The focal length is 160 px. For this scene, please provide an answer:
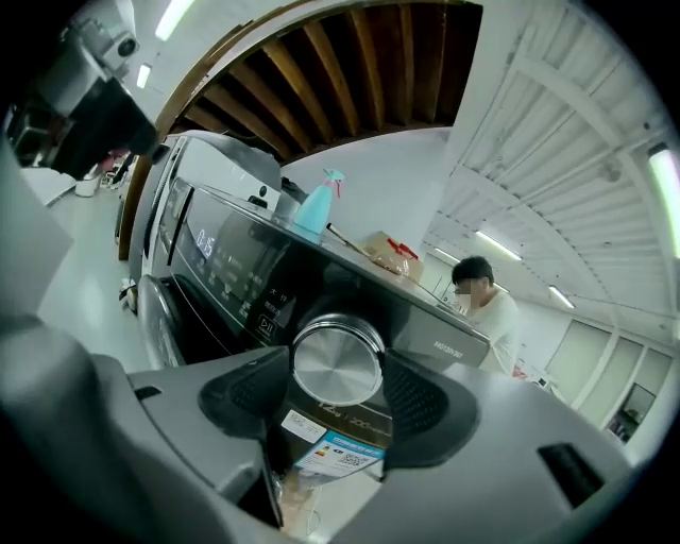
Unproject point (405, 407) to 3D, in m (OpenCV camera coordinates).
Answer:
(0.033, 0.069, 0.063)

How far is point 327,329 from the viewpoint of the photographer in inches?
3.47

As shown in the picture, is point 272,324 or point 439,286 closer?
point 272,324

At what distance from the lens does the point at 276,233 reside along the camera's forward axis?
12.7 cm

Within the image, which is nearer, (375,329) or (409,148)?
(375,329)

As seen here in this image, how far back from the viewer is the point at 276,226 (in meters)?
0.130

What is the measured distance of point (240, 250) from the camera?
0.129 metres

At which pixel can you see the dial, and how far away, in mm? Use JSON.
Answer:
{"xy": [336, 359], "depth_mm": 87}

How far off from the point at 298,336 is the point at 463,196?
3728 millimetres

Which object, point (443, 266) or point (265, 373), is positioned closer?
point (265, 373)

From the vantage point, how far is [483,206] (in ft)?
7.692

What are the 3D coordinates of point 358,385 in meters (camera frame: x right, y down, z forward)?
(0.011, 0.069, 0.084)

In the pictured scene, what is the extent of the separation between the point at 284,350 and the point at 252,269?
0.248ft

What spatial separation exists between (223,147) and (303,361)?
30.29 inches

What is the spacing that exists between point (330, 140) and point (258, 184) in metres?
1.446

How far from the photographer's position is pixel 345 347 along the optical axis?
86 millimetres

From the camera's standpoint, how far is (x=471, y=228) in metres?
3.457

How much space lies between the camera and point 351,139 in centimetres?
148.8
